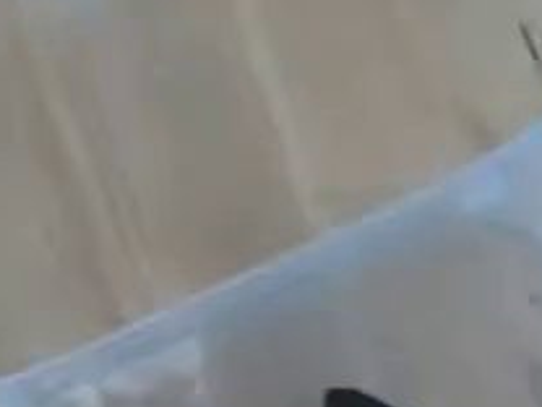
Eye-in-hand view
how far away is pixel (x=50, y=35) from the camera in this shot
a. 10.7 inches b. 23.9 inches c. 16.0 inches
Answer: a. 10.7 inches
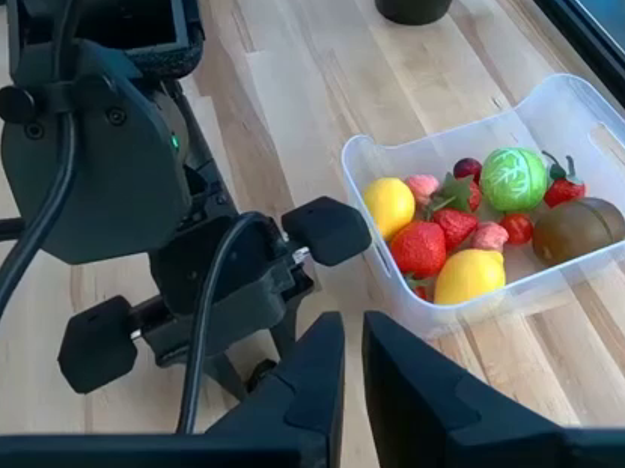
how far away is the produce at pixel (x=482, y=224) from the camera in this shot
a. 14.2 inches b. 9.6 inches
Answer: a. 14.2 inches
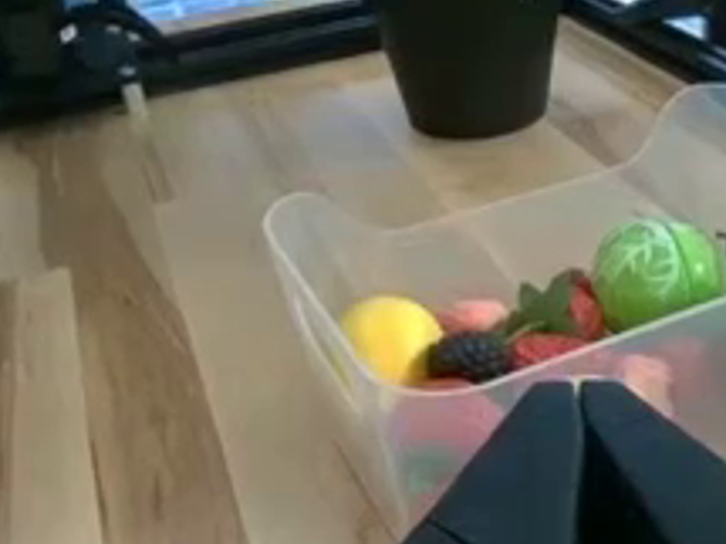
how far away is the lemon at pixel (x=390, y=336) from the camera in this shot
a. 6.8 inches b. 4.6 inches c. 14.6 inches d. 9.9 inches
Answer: c. 14.6 inches
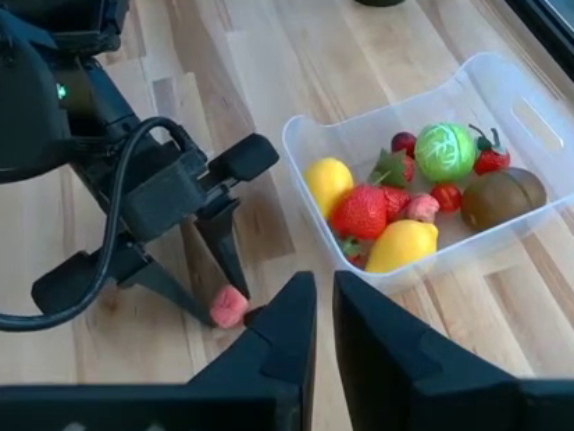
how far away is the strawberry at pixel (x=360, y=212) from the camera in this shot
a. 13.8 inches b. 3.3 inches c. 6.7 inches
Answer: a. 13.8 inches
